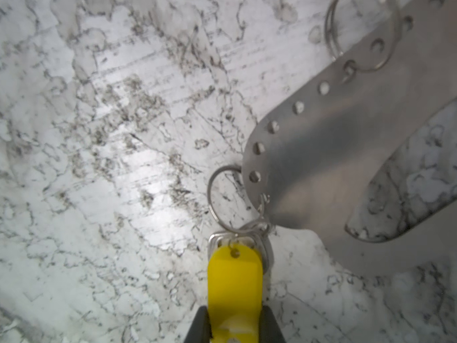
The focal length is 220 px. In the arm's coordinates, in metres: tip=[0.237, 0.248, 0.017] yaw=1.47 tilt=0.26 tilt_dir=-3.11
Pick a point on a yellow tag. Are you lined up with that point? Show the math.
Yellow tag: pixel (236, 261)
Where the gripper would land: (234, 319)
Gap right in the image ≈ 0.001 m
Gap up in the image ≈ 0.028 m
Image right, in the arm's axes = (cos(yaw), sin(yaw)) = (cos(1.47), sin(1.47)) = (0.101, 0.995)
Image up, in the arm's axes = (-sin(yaw), cos(yaw)) = (-0.995, 0.101)
Move = gap right × image right + gap up × image up = 0.001 × (0.101, 0.995) + 0.028 × (-0.995, 0.101) = (-0.028, 0.004) m
Goal = tip + move = (0.237, 0.248) + (-0.028, 0.004) = (0.209, 0.252) m
Distance to move = √((-0.028)² + 0.004²) = 0.028 m
Lined up (within 0.02 m)? 0.028 ≥ 0.02, so no
